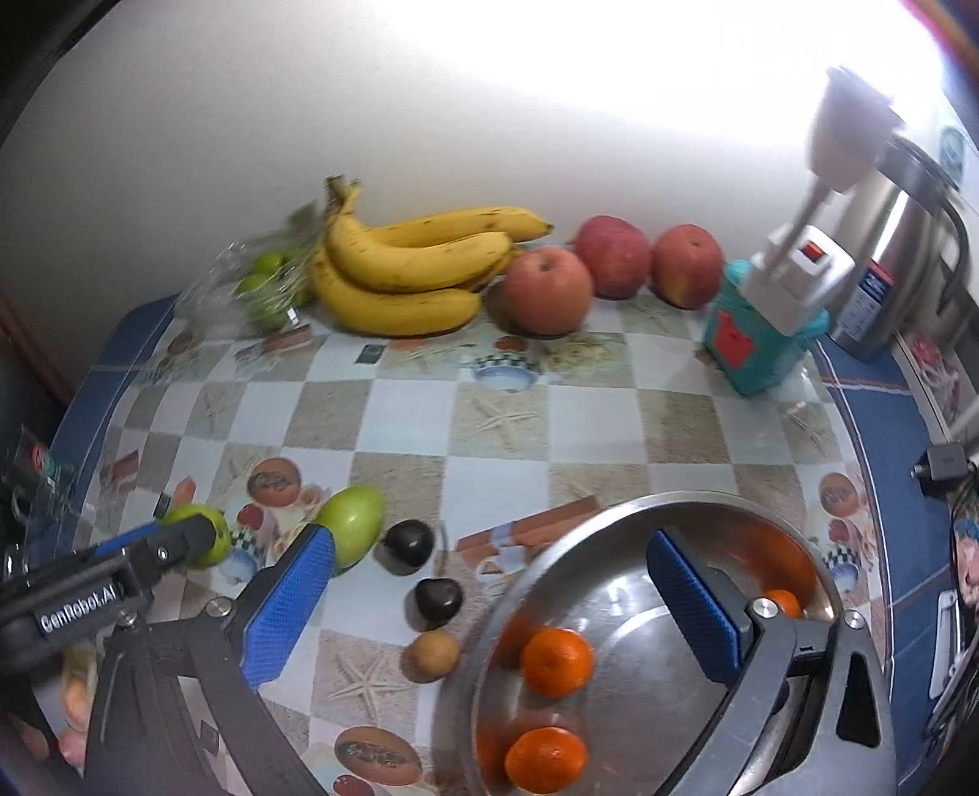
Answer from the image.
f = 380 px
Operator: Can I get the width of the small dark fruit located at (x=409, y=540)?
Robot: roughly 2.8 cm
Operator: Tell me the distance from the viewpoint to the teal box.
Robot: 22.9 cm, roughly.
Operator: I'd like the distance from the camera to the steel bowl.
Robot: The depth is 15.5 cm.
